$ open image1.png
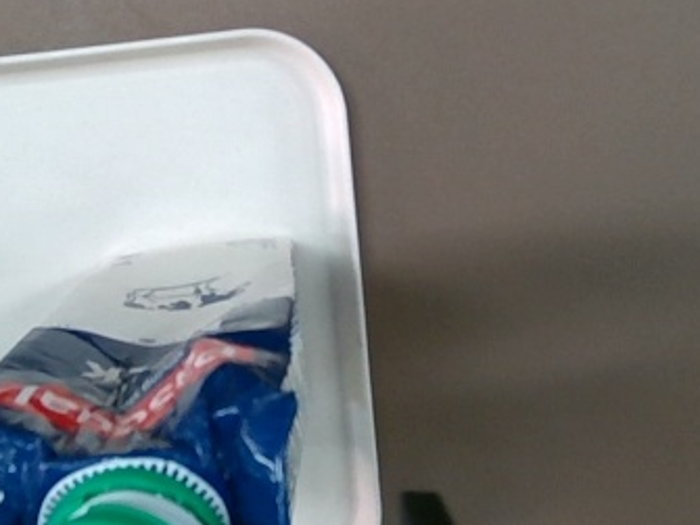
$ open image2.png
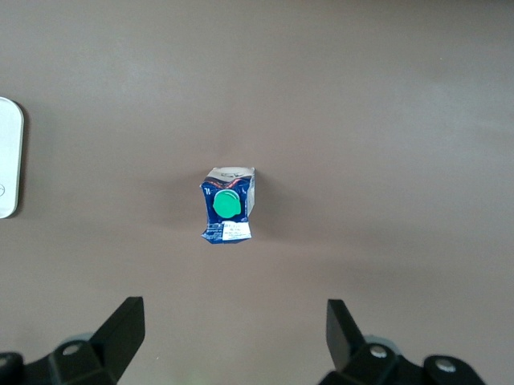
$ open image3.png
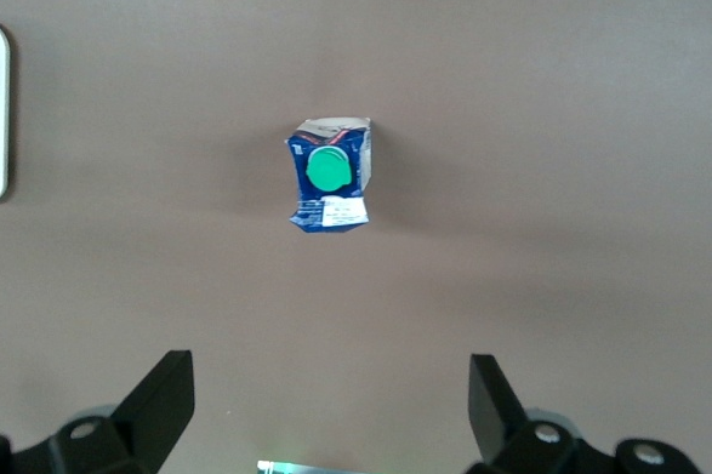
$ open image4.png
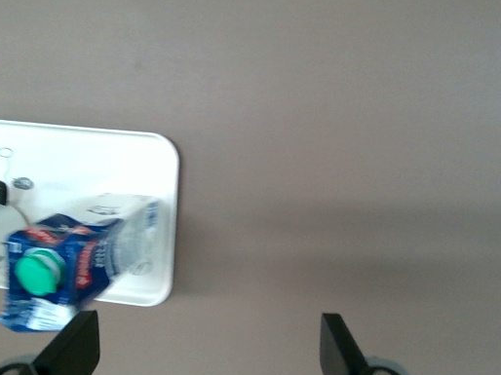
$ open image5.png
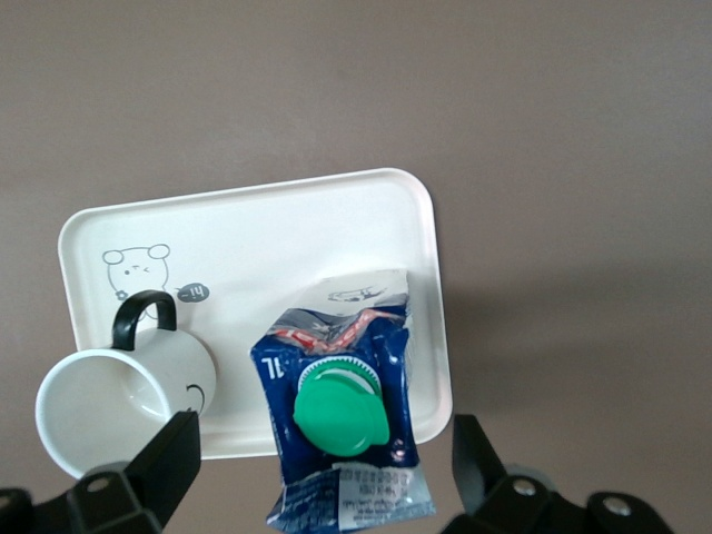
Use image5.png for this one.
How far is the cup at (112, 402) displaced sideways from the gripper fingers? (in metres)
0.186 m left
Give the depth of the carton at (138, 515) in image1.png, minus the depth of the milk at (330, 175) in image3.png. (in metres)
-0.233 m
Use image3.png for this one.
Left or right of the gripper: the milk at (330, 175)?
Left
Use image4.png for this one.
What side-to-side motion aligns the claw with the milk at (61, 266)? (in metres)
0.121 m left
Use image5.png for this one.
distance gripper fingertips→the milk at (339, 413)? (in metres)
0.022 m
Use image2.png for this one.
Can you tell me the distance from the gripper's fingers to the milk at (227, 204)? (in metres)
0.207 m
